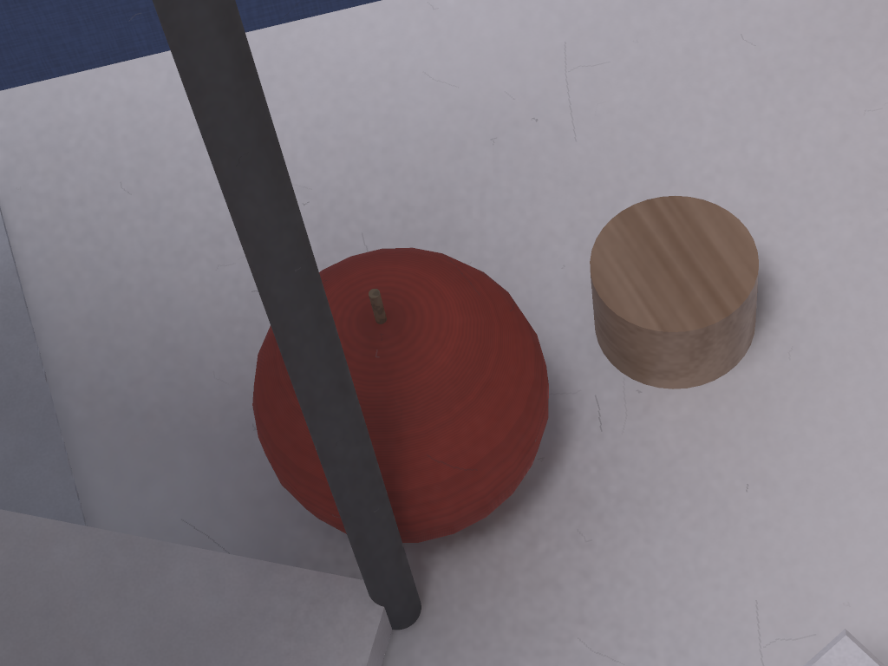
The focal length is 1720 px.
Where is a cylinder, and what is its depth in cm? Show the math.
Pixel: (675, 291)
Endpoints: (674, 196), (674, 388)
Apparent span = 388 - 196 = 192 px
Real span ≈ 4.9 cm
Distance = focal length · real span / apparent span = 1720 · 4.9 / 192 = 43.9 cm
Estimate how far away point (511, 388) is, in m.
0.382
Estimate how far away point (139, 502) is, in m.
0.436
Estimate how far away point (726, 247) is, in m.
0.425
